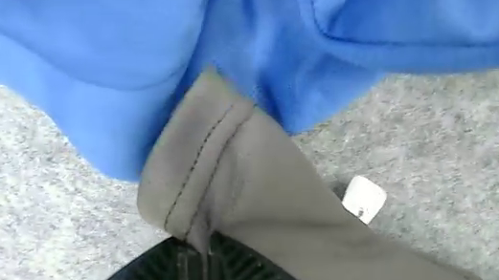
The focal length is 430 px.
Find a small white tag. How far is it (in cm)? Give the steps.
Position in the image: (364, 199)
Edges: (346, 188), (379, 209)
Apparent size = sqrt((379 - 346)^2 + (209 - 188)^2) = 39 px
Actual size ≈ 1.6 cm
Distance = focal length * actual size / apparent size = 430 * 1.6 / 39 = 17.6 cm
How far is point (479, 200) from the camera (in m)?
0.18
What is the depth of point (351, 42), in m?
0.10
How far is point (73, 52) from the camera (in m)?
0.10
